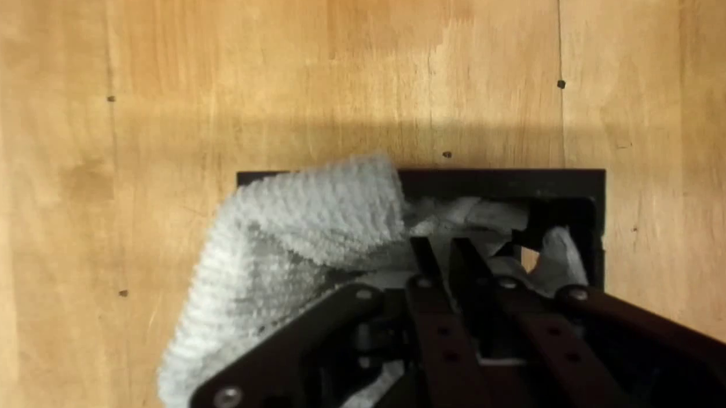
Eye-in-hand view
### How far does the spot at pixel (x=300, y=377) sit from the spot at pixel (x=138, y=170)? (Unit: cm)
25.4 centimeters

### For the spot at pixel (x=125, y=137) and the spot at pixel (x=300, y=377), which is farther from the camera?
the spot at pixel (x=125, y=137)

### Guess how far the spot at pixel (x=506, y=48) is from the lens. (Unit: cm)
27.9 centimeters

